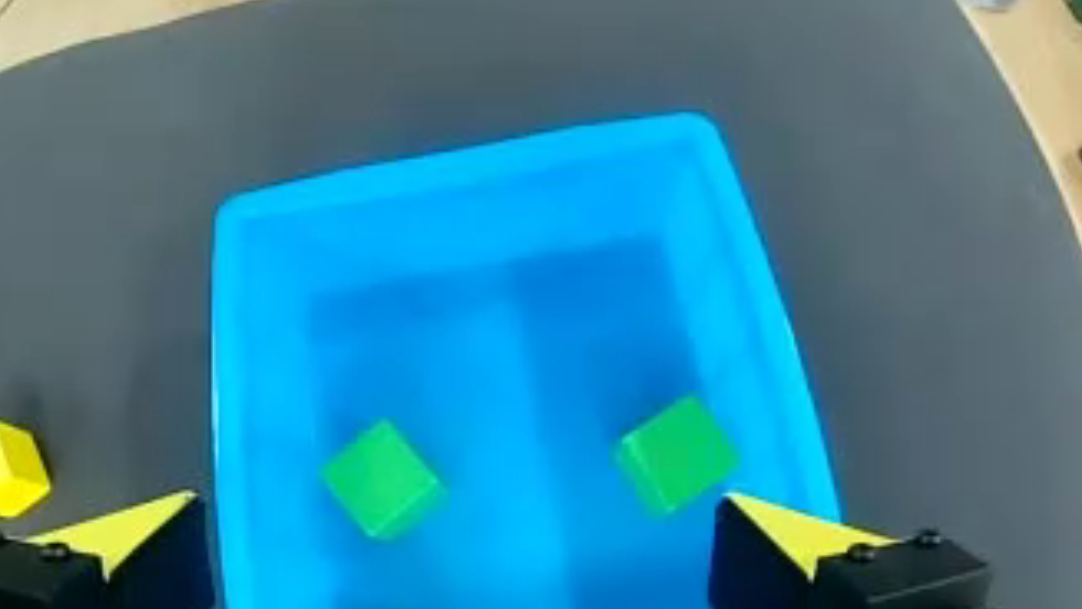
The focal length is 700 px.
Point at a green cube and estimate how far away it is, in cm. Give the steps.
Location: (378, 474)
Edges: (349, 443), (415, 522)
Span in the image = sqrt((415 - 349)^2 + (522 - 443)^2) = 103 px
Real span: about 3.4 cm
Distance from the camera = focal length * real span / span in the image = 700 * 3.4 / 103 = 23.1 cm
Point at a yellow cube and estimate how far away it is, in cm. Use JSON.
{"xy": [4, 474], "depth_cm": 23.2}
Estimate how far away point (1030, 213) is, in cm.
27.3
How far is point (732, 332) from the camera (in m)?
0.215
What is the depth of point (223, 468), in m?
0.186
